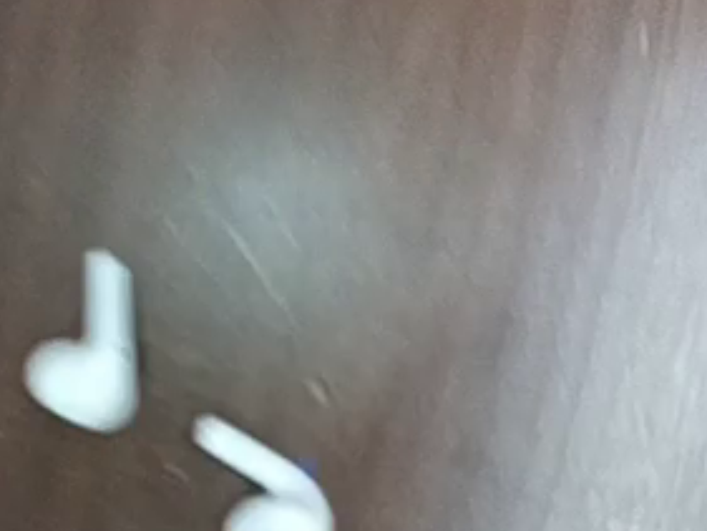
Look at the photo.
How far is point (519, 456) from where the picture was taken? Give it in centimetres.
15.2 centimetres.
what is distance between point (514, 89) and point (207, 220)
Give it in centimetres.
6.3 centimetres.
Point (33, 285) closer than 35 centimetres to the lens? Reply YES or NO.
YES.
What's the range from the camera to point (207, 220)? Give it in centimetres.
15.6 centimetres.
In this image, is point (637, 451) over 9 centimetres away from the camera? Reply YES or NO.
YES.
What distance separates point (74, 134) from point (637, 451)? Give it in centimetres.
12.4 centimetres.
